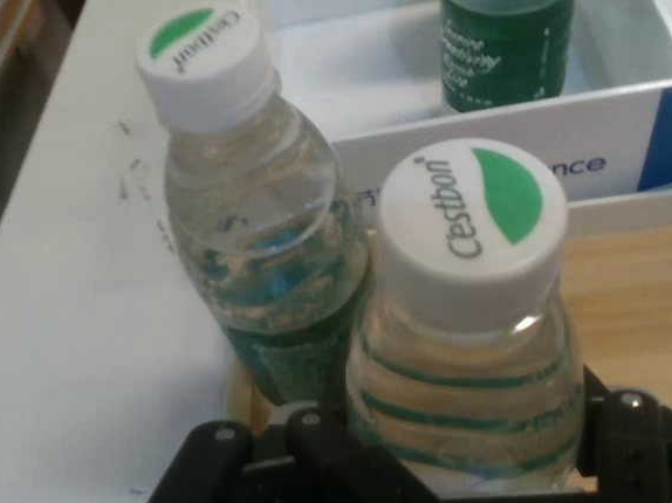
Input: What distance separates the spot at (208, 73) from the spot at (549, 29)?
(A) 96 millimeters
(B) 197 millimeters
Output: B
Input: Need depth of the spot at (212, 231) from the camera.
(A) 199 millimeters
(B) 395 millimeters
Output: A
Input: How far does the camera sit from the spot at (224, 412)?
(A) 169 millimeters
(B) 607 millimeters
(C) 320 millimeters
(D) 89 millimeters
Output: C
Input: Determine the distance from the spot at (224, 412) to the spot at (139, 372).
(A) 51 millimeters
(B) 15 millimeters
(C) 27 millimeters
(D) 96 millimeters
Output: A
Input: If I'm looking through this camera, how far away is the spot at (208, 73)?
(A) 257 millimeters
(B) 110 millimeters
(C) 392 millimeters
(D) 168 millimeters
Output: D
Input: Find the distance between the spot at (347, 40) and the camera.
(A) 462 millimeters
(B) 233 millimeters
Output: A
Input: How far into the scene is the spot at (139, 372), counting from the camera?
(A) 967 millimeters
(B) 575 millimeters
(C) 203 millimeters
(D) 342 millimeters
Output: D
